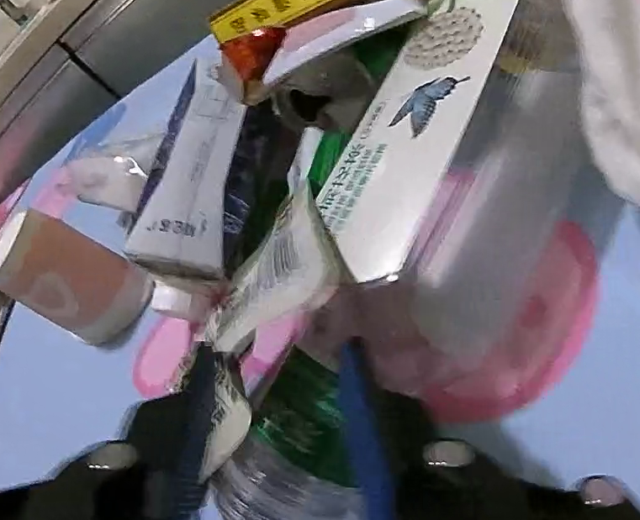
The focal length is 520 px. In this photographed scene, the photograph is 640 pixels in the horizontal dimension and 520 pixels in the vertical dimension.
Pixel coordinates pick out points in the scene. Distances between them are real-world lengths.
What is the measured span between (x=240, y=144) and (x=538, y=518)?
7.73 inches

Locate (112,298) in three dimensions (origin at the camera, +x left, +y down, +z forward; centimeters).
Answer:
(11.4, 2.2, 26.9)

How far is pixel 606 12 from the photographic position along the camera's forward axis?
11.4 cm

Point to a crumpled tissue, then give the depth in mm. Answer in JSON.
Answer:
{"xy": [634, 87], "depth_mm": 116}

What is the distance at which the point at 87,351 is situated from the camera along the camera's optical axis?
11.76 inches

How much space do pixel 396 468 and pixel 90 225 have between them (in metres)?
0.374

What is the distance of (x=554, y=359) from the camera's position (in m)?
0.144

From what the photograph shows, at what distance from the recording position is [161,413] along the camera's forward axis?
0.301ft

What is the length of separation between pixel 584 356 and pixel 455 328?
0.151 feet

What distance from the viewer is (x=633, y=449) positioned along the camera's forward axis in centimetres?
11.8

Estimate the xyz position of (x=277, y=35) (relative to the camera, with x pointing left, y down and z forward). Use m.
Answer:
(0.015, -0.087, 0.187)

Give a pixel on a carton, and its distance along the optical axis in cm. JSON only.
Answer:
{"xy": [424, 129], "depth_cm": 13.5}

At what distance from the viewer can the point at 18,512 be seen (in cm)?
6.5

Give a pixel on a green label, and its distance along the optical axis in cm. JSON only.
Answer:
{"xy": [302, 440], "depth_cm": 13.0}

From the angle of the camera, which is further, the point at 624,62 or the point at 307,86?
the point at 307,86

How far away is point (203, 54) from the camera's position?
0.443 m

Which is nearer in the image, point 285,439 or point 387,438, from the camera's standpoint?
point 387,438

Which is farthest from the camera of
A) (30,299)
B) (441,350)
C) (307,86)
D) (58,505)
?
(30,299)

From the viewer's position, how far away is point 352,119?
0.205 metres

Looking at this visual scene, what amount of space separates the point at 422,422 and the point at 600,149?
0.291ft
